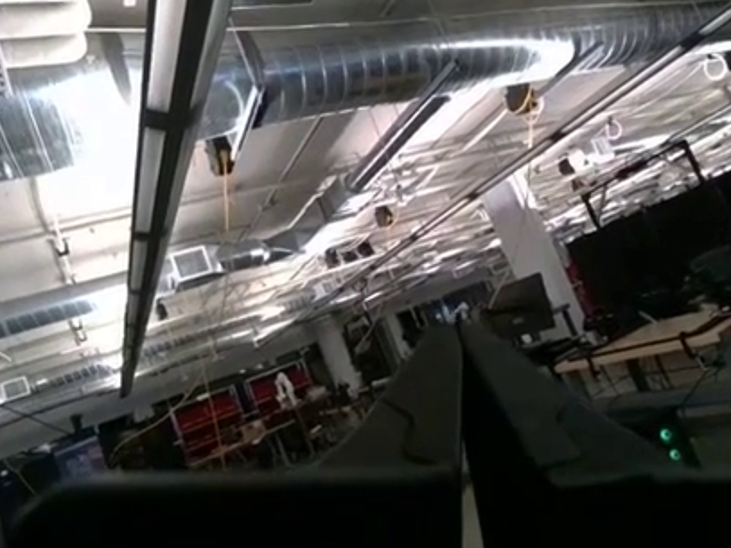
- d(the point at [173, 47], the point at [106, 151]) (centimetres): 94
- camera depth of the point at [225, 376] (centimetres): 515
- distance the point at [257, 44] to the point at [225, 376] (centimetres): 329
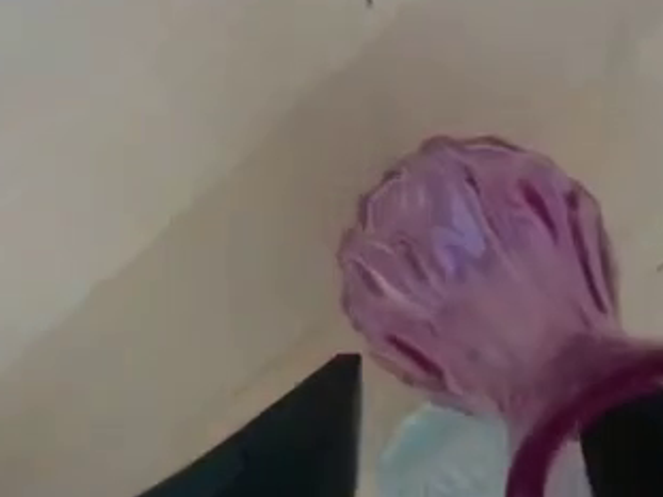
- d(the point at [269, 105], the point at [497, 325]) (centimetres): 8
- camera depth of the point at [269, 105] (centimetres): 17
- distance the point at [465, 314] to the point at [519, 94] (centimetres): 8
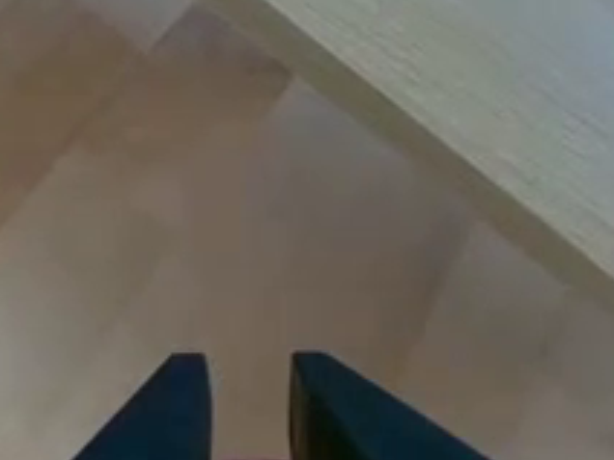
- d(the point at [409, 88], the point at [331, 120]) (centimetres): 18
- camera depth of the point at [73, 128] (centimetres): 31
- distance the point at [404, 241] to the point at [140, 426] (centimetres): 29
